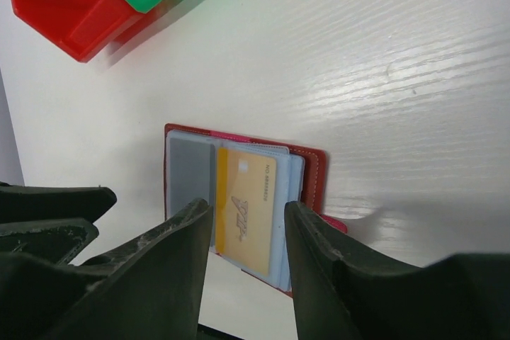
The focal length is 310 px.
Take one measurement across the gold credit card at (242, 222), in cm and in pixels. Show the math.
Actual span ≈ 8.6 cm
Edge pixels: (240, 262), (247, 152)
Span in the image = √((247 - 240)² + (262 - 152)²) = 110 px
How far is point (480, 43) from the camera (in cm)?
13.4
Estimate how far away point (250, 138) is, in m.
0.22
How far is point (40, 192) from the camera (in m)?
0.22
